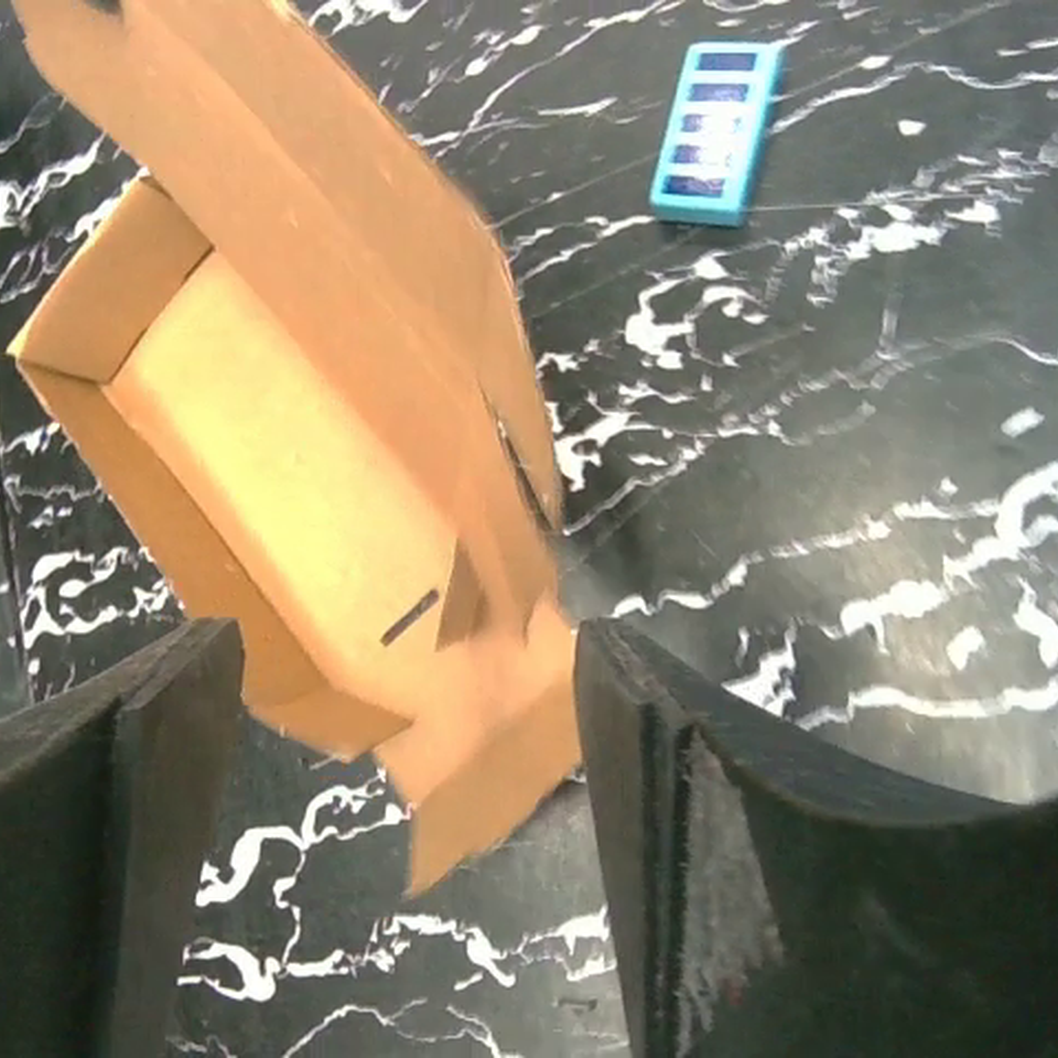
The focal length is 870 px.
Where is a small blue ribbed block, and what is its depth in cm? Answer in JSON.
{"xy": [708, 155], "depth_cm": 28.8}
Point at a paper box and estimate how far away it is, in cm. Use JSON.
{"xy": [278, 351], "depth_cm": 35.7}
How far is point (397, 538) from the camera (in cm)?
33.3
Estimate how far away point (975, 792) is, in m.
0.067
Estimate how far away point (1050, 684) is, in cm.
24.7
